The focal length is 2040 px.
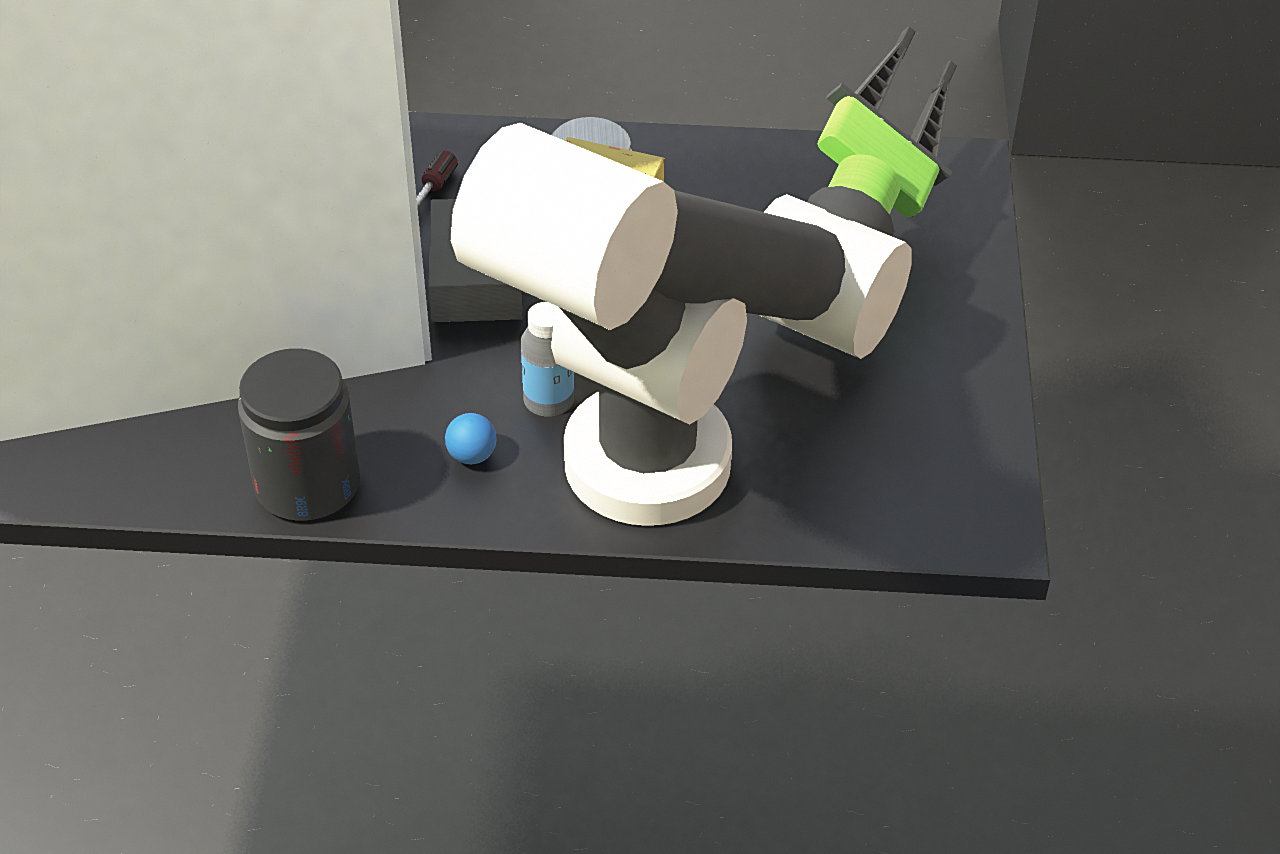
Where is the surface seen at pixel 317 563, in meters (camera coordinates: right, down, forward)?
(-0.434, 0.184, 2.743)

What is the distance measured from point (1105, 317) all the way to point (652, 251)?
6.004 ft

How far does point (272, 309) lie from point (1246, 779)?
1.441 meters

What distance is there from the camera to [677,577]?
5.449ft

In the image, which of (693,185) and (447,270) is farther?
(693,185)

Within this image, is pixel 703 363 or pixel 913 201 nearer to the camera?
pixel 703 363

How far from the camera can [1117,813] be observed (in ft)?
8.155

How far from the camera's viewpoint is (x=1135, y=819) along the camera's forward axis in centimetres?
248.0

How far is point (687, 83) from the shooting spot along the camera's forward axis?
3.465 metres

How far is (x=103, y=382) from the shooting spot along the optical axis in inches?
67.24

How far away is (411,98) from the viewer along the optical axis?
343.1 cm

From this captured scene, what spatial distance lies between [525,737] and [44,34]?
4.322 ft

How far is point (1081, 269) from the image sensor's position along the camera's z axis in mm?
3154

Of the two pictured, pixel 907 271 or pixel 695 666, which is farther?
pixel 695 666

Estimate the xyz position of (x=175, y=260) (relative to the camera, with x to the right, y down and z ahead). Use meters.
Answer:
(-0.373, -0.134, 1.634)

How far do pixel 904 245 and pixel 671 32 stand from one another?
192.4cm

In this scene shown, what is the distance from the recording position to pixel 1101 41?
316.4 centimetres
